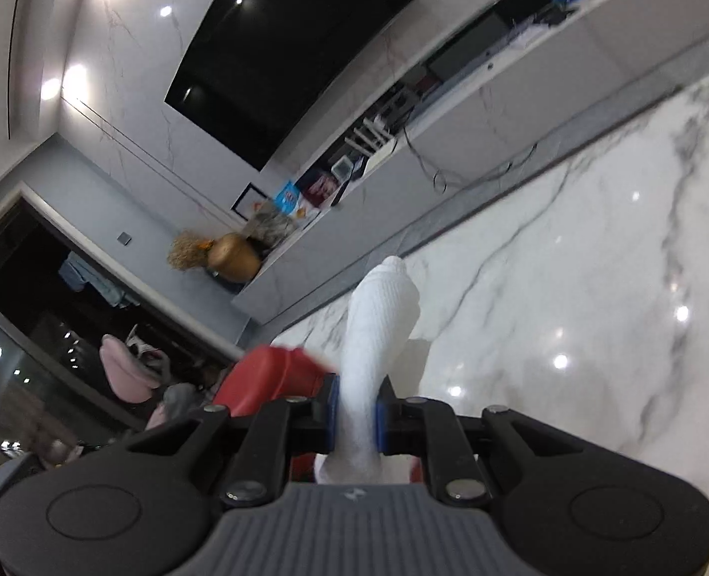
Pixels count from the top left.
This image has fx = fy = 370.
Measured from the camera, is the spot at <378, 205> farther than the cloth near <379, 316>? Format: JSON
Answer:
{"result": true}
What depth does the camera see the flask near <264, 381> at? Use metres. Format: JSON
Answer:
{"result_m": 0.17}
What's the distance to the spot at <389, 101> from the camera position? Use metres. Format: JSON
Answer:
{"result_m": 1.50}
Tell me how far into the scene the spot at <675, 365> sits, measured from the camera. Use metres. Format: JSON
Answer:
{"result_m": 0.16}
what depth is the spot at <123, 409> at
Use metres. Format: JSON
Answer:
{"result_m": 2.13}
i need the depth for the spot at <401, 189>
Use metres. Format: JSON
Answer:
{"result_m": 1.54}
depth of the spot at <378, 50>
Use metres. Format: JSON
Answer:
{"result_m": 1.34}
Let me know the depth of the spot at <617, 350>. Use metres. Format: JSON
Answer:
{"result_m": 0.20}
